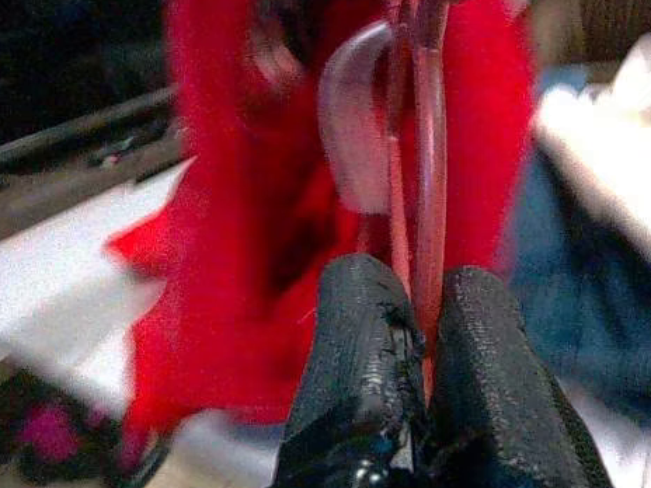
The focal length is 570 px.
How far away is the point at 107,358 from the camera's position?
0.414m

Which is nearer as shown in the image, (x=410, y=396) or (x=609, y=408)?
(x=410, y=396)

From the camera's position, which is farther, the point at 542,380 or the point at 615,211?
the point at 615,211

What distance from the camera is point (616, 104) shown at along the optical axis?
32.9 centimetres

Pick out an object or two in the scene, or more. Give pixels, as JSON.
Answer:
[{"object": "red garment", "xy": [227, 183]}]

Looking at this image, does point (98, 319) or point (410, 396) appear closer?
point (410, 396)

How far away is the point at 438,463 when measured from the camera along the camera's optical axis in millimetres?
63

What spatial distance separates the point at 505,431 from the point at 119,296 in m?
0.471

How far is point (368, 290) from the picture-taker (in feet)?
0.261

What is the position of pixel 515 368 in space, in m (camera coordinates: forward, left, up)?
(0.066, -0.023, -0.015)

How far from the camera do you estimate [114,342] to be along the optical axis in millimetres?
429

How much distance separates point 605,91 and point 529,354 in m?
0.344

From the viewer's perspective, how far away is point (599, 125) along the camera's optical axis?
31.7 cm

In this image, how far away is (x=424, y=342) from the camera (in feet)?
0.251

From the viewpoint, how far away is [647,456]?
24.4cm

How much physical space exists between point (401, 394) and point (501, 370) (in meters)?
0.012

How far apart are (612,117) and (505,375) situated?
0.307 m

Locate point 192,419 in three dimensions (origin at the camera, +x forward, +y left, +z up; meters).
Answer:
(0.334, 0.076, -0.101)
